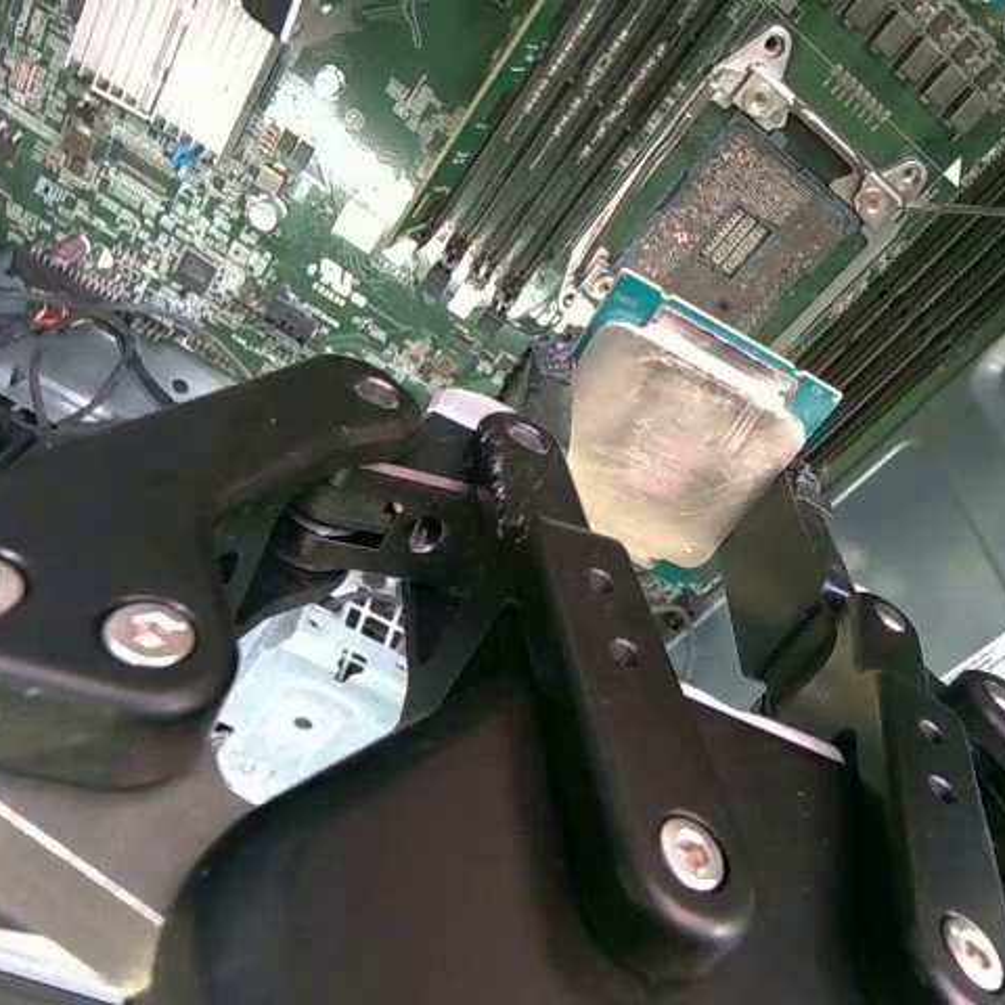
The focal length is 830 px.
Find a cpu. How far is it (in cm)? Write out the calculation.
Location: (677, 451)
Opposite edges: (571, 378), (761, 490)
Size in the image = sqrt((761 - 571)^2 + (490 - 378)^2) = 221 px
Actual size: about 4.0 cm
Distance from the camera = focal length * actual size / size in the image = 830 * 4.0 / 221 = 15.0 cm
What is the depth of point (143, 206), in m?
0.254
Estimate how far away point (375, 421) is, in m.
0.100
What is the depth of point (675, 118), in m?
0.236
